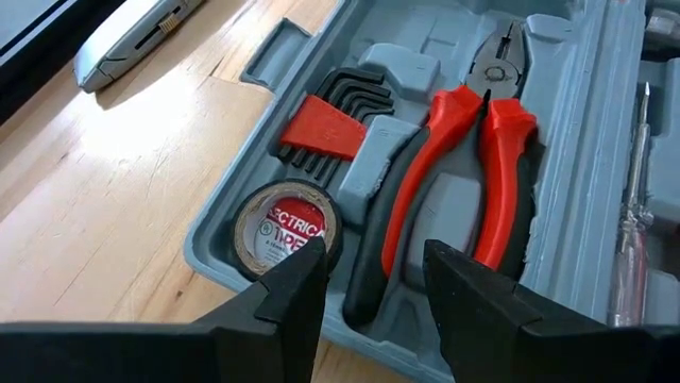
How far ahead, along the approach direction, is the tape roll from the gripper fingers? Use cm.
2.7 cm
Q: lateral offset of the tape roll from the end effector's fingertips. Use cm.
Left 3.2 cm
